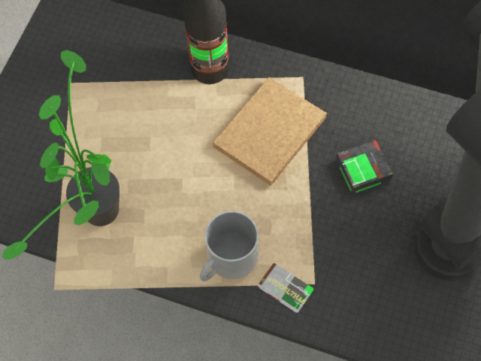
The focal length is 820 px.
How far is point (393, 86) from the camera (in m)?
1.617
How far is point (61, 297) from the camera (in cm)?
211.3
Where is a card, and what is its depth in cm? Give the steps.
Position in the image: (285, 287)
Opposite edges: (265, 274), (305, 301)
Span in pixels = √((305 − 265)² + (301 − 274)²) = 48 px
True span ≈ 8.5 cm
Depth = focal length × true span ÷ span in pixels = 820 × 8.5 ÷ 48 = 145.2 cm
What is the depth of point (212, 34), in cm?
147.7
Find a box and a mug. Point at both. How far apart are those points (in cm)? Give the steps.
Box: at (364, 166), depth ≈ 151.6 cm
Mug: at (231, 244), depth ≈ 148.2 cm
Difference in the image plane ≈ 28.3 cm
Depth difference = 151.6 − 148.2 = 3.4 cm
Distance = √(difference in the image plane² + depth difference²) = √(28.3² + 3.4²) = 28.5 cm
